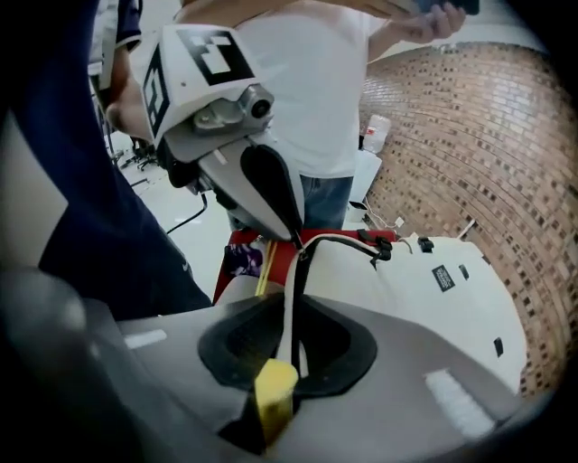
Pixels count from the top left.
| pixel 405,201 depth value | 46.5 in |
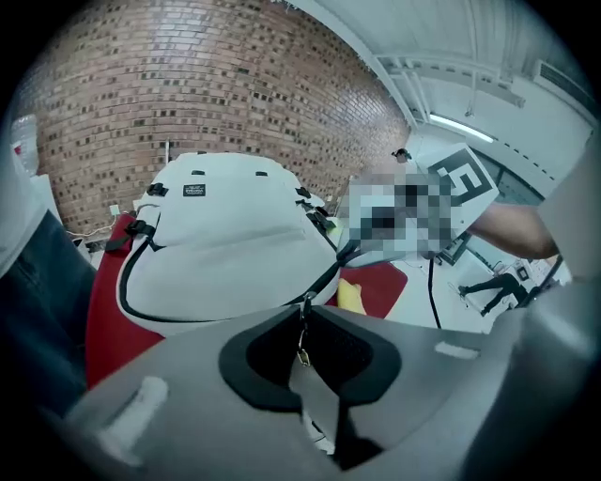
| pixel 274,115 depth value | 41.5 in |
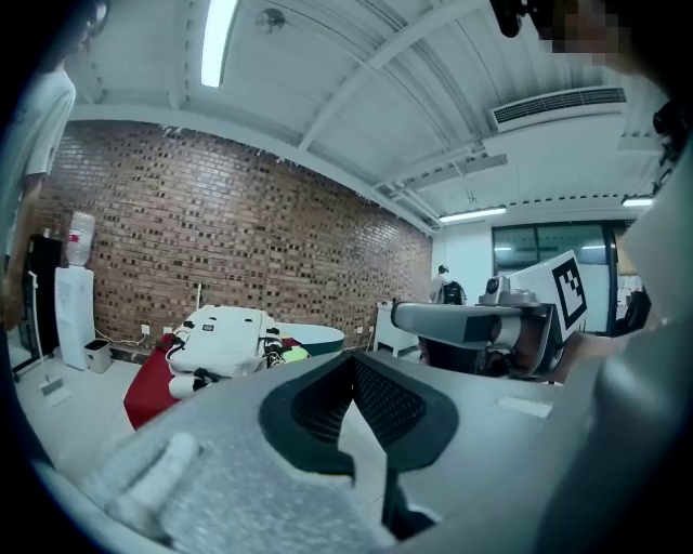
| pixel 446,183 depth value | 86.4 in |
